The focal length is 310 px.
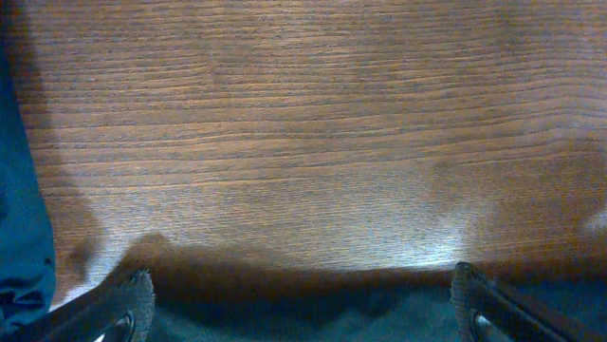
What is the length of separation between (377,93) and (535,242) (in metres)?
0.143

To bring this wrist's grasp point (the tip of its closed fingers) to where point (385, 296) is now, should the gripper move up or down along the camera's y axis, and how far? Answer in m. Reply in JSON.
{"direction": "down", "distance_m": 0.042}

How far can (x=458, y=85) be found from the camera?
167mm

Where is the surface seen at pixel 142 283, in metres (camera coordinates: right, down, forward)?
(-0.048, 0.033, 0.090)

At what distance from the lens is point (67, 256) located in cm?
16.7

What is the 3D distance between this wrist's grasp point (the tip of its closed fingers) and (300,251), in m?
0.086

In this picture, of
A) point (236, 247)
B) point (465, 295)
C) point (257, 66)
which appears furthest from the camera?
point (236, 247)

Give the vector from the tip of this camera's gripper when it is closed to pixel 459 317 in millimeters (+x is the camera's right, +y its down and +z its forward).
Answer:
(47, 10, -4)

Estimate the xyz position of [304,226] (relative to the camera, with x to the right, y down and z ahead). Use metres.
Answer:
(0.000, 0.031, 0.177)

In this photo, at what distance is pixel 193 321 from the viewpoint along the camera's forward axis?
170 mm

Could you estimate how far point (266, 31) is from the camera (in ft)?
0.495

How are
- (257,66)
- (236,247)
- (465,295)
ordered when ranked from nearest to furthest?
(465,295)
(257,66)
(236,247)

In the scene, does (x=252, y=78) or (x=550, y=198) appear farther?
(x=550, y=198)

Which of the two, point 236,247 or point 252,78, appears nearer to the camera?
point 252,78

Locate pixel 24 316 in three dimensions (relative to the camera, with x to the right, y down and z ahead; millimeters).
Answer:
(-135, 70, 147)

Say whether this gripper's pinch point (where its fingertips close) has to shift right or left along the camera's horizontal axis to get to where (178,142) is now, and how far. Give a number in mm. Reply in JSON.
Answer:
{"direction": "left", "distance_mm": 64}

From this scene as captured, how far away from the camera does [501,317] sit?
7.3 cm

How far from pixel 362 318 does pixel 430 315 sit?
0.135ft

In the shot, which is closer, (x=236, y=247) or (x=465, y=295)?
(x=465, y=295)

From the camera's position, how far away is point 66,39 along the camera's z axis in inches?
5.63

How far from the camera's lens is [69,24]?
142mm

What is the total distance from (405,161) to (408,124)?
0.021m

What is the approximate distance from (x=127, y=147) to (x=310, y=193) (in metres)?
0.098

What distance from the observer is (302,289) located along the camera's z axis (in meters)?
0.186

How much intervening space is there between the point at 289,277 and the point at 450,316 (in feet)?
0.325

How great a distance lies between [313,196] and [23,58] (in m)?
0.155

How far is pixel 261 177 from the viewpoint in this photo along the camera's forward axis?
168 millimetres
